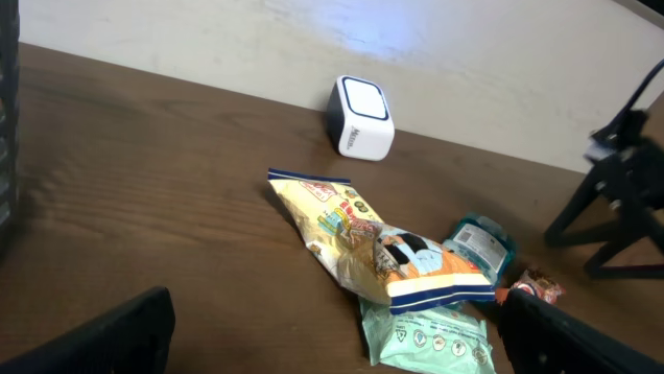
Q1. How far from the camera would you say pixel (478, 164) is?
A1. It's roughly 69.8 cm from the lens.

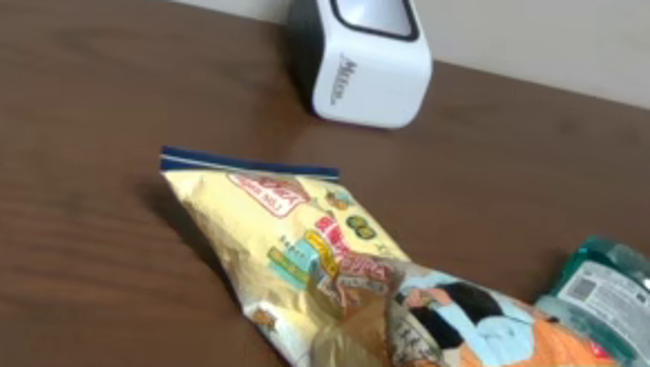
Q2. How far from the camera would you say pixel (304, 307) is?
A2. It's roughly 32.2 cm from the lens.

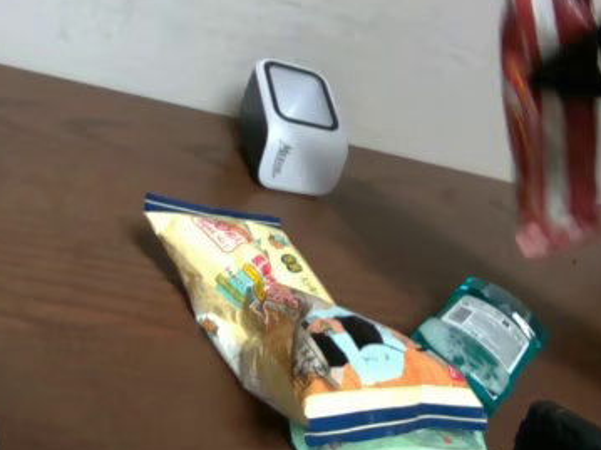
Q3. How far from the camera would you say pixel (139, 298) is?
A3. It's roughly 33.5 cm from the lens.

